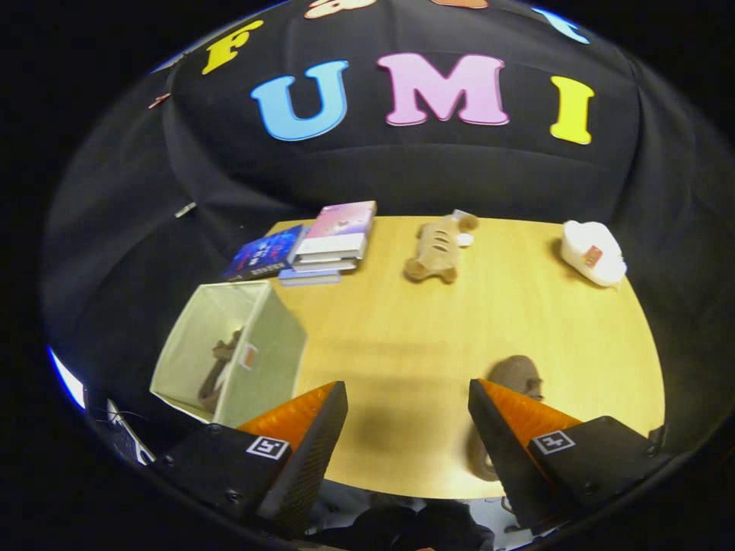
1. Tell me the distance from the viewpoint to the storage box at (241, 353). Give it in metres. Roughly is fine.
0.30 m
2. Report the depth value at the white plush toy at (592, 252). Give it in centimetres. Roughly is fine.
37 cm
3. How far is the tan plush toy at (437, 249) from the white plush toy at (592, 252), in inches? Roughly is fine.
14 in
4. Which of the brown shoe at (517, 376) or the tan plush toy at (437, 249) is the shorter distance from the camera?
The brown shoe
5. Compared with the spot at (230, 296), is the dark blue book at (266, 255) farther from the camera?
Yes
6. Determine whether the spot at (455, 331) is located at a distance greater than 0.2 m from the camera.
Yes
